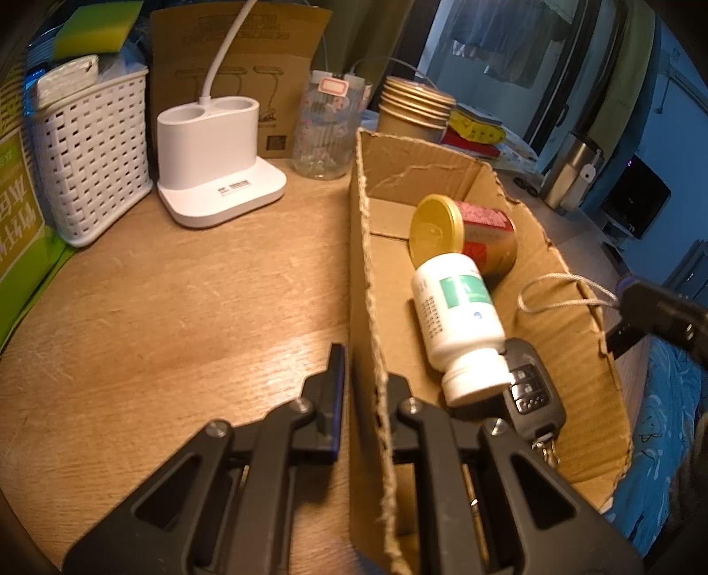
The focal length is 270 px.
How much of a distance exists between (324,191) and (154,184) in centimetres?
16.7

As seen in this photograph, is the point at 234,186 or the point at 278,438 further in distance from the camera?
the point at 234,186

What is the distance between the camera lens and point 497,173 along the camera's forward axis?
0.423 meters

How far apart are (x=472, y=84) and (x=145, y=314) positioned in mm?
2707

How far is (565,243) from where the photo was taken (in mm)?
320

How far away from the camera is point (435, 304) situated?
0.131m

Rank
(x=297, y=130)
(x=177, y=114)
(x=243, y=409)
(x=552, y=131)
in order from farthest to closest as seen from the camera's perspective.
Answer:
1. (x=552, y=131)
2. (x=297, y=130)
3. (x=177, y=114)
4. (x=243, y=409)

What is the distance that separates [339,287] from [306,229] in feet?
0.191

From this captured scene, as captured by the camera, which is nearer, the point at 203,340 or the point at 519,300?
the point at 203,340

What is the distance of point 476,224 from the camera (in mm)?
154

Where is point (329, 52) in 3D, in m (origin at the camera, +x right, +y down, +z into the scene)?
(-0.031, -0.326, 0.275)

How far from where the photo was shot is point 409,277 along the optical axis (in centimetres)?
18.4

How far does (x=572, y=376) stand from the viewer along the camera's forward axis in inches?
4.17

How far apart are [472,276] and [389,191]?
0.133 metres

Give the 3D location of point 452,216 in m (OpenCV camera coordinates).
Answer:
(0.059, -0.041, 0.149)

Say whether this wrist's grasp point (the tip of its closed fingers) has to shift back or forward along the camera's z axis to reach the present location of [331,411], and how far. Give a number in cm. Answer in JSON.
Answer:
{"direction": "back", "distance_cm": 5.1}

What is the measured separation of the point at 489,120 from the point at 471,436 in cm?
50.1

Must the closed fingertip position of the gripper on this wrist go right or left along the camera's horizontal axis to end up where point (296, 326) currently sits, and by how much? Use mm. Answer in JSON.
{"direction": "left", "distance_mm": 30}

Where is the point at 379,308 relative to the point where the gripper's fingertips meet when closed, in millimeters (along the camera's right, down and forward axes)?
(16, -21, 31)

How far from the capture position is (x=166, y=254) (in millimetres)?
152

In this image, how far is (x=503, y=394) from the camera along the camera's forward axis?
0.380ft

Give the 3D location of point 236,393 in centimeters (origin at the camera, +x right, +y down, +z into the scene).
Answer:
(-5.4, 5.1, 11.3)

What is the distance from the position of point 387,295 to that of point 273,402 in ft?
0.308

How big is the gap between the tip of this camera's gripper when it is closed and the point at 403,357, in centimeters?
3.3

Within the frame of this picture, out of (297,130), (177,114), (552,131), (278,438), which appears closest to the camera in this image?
(278,438)

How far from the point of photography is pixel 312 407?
0.077 metres

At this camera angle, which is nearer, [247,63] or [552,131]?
[247,63]
